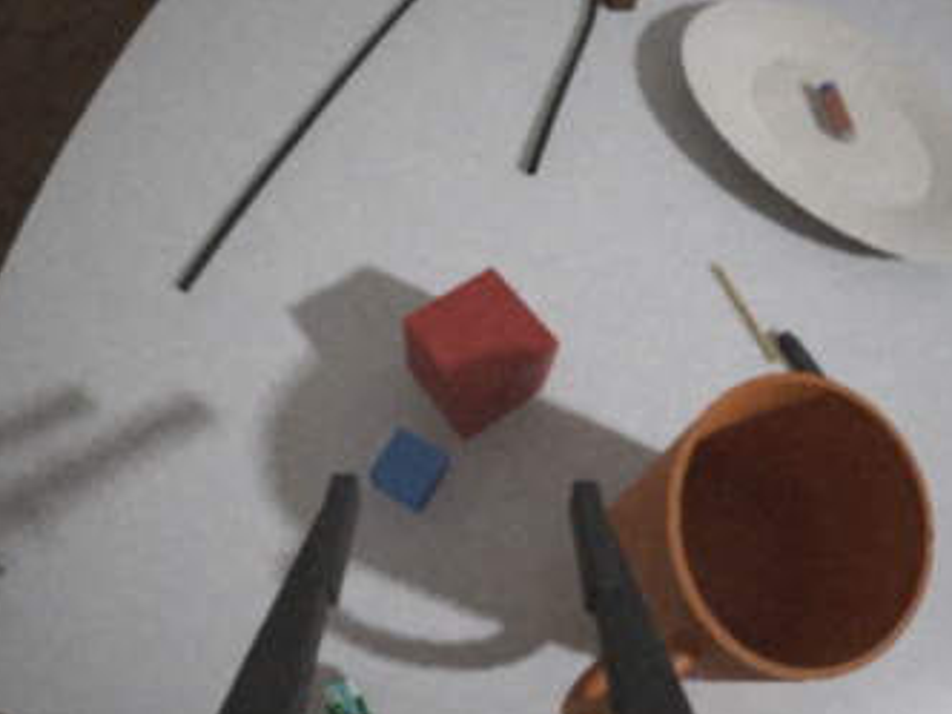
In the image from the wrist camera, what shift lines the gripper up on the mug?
Shift 125 mm to the right and 83 mm down.
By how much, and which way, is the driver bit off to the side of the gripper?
Roughly 133 mm to the right.
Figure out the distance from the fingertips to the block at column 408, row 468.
It's 83 mm.
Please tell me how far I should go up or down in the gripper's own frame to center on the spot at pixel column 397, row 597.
The spot at pixel column 397, row 597 is 88 mm down.
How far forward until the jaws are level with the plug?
Approximately 130 mm.
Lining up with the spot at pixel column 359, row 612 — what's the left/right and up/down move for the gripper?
41 mm to the left and 91 mm down to line up with the spot at pixel column 359, row 612.
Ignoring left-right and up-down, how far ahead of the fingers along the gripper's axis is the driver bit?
Around 150 mm to go.
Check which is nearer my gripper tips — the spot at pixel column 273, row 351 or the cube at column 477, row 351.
The cube at column 477, row 351, it's closer.
